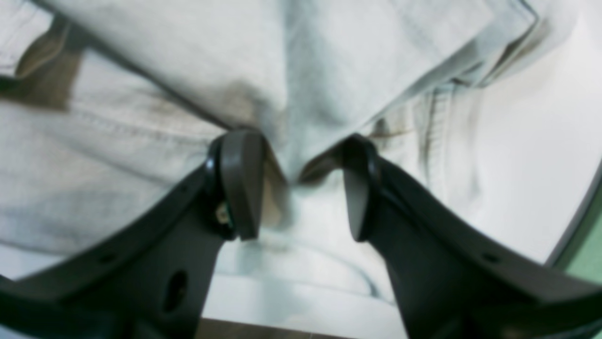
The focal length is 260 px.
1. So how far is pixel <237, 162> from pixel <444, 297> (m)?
0.067 metres
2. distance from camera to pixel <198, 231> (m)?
0.080 metres
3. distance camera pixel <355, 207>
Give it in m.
0.097 metres
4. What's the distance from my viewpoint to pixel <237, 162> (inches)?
3.2 inches
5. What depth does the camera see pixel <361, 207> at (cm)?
9.1 centimetres
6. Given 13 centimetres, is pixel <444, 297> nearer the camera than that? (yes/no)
Yes
